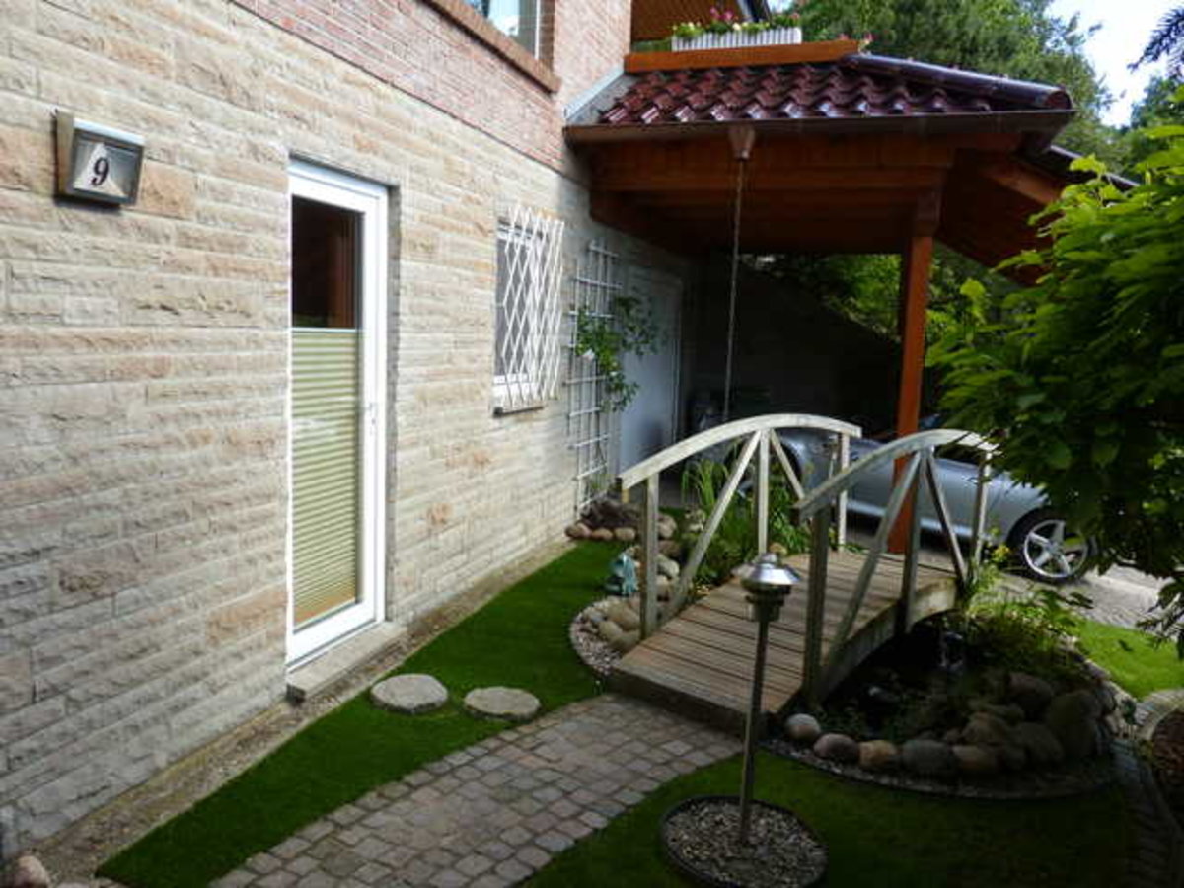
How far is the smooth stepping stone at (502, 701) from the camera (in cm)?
357.0
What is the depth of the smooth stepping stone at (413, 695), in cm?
364.1
